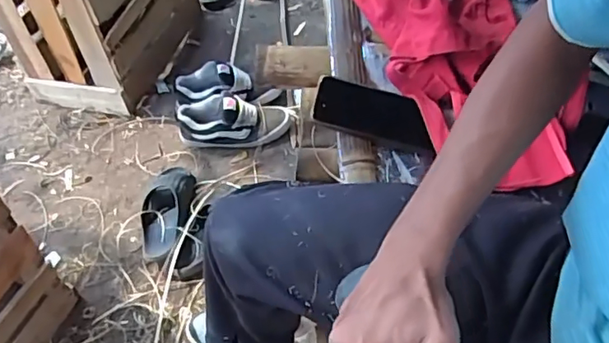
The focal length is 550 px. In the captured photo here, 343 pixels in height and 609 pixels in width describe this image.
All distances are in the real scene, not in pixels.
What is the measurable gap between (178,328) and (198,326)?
6.5cm

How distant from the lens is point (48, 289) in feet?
3.611

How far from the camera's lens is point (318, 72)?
2.543 feet

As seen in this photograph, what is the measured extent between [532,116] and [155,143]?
3.633ft

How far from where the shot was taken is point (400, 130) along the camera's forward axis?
2.269ft

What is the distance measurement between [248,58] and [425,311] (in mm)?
1304

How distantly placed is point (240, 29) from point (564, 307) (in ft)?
4.425

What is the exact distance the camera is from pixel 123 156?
1.366m

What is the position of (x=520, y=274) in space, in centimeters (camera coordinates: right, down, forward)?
(19.7, 9.4, 50.2)

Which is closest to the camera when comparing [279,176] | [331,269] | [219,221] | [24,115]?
[331,269]

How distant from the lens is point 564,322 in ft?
1.471

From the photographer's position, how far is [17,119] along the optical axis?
1.481m

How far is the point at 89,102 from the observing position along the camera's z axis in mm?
1433

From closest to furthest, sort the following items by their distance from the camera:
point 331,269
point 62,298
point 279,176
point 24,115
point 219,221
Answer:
point 331,269 < point 219,221 < point 62,298 < point 279,176 < point 24,115

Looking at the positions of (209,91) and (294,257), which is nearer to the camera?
(294,257)

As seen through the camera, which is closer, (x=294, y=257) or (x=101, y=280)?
(x=294, y=257)

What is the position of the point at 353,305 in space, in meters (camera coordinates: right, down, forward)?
(0.036, 0.097, 0.400)

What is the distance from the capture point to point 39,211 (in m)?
1.297

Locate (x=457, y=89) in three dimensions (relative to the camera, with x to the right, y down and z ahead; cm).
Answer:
(19.7, -10.5, 70.8)

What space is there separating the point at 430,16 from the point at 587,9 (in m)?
0.359

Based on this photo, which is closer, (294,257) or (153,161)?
(294,257)

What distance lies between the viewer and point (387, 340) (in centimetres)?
37.0

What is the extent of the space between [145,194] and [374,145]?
2.384 feet
